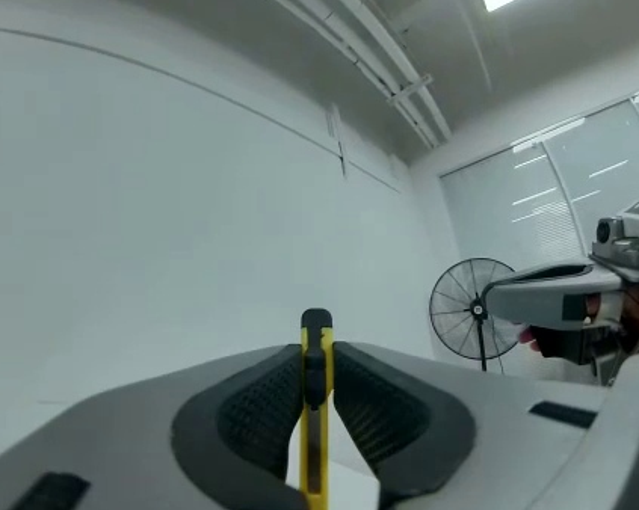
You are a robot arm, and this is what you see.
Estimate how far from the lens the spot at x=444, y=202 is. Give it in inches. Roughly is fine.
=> 79 in.
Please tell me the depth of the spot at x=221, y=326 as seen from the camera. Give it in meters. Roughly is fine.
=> Somewhere near 0.64 m.
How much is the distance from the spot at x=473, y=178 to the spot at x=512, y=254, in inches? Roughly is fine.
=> That's roughly 30 in.
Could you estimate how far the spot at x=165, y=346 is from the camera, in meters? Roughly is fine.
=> About 0.51 m.
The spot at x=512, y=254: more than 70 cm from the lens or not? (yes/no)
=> Yes
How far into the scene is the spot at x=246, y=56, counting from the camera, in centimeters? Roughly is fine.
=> It's about 96 cm away.
